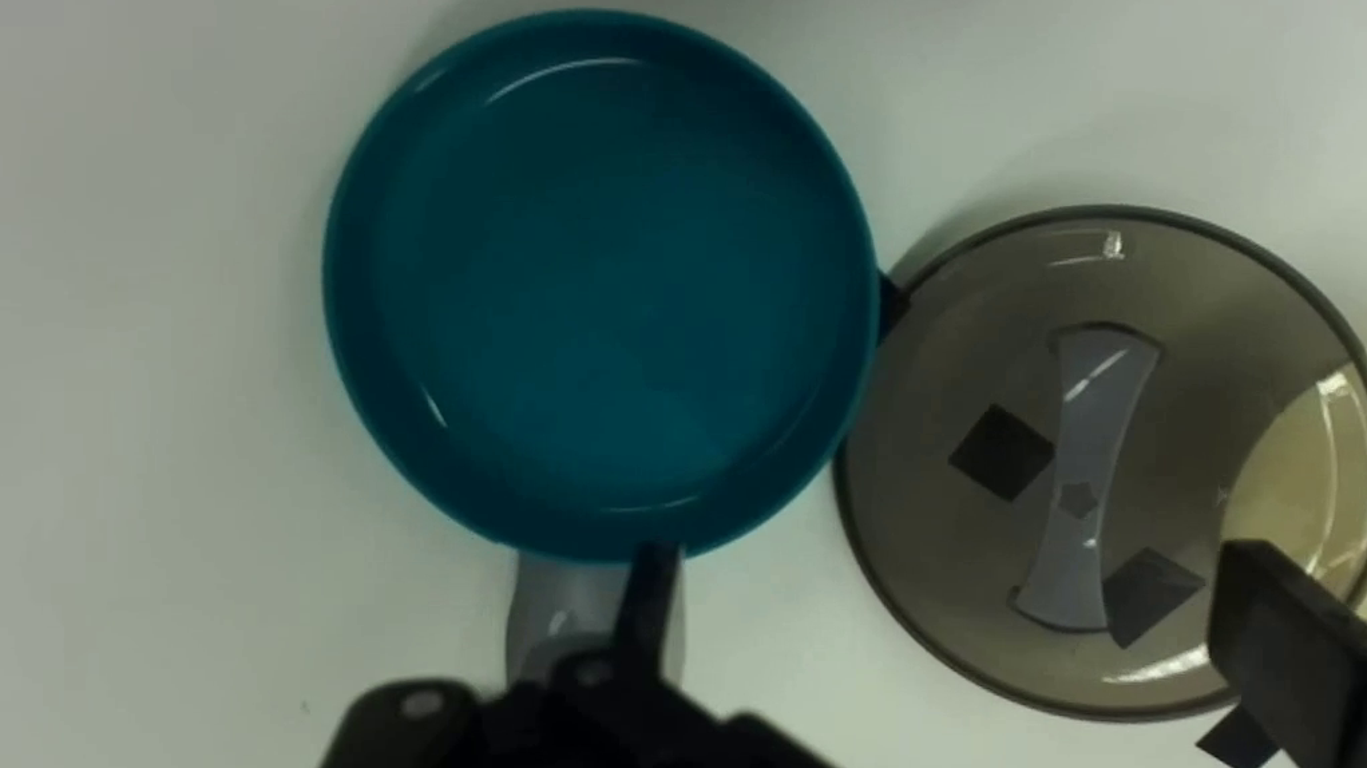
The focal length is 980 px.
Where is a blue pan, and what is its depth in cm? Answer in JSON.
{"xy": [603, 278], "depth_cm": 22.1}
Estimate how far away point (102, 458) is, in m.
0.24
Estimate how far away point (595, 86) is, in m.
0.21
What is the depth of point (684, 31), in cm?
19.3
